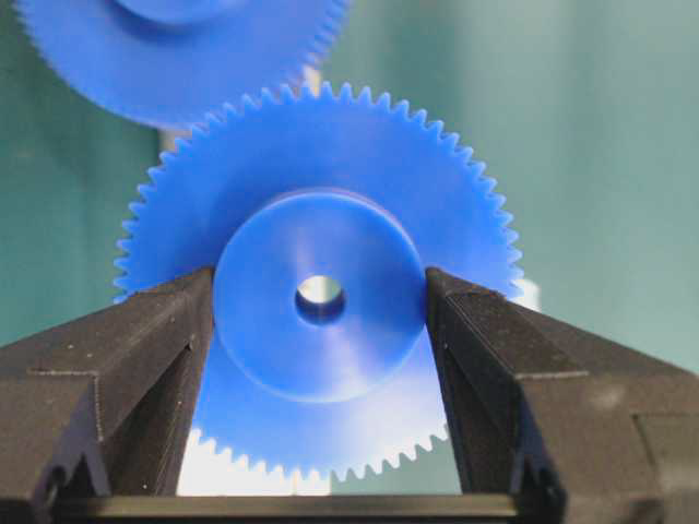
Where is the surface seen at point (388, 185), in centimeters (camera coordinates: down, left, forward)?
(-1.7, -1.2, 16.6)

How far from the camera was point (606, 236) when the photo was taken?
1.000ft

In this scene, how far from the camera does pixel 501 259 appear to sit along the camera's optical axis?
170mm

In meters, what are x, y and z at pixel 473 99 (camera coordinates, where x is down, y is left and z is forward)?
(-0.070, -0.061, 0.308)

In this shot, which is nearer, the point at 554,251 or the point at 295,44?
the point at 295,44

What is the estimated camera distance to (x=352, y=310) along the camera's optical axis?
0.157m

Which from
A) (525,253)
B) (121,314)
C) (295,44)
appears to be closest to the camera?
(121,314)

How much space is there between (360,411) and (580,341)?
0.075 meters

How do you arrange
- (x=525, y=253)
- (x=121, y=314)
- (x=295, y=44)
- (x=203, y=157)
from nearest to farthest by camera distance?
(x=121, y=314)
(x=203, y=157)
(x=295, y=44)
(x=525, y=253)

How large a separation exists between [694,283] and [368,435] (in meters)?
0.197

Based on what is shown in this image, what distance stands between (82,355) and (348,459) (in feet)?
0.292

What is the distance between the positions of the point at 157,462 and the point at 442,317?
0.205 ft

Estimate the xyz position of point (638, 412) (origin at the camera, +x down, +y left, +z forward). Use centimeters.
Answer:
(2.0, -3.9, 9.0)

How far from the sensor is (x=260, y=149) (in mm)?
164

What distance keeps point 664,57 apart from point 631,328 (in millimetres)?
120

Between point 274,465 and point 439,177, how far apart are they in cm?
8.3

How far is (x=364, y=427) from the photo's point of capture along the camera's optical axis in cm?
17.4

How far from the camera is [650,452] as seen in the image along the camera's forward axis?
86 mm

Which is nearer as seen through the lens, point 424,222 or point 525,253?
point 424,222

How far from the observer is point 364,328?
158 millimetres

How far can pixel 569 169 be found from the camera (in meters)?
0.306

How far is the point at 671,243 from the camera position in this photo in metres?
0.303
